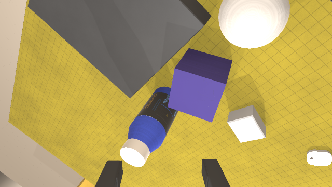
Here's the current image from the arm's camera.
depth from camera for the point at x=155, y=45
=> around 22.9 cm
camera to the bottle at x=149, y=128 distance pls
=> around 23.7 cm
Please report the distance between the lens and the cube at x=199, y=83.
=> around 21.3 cm
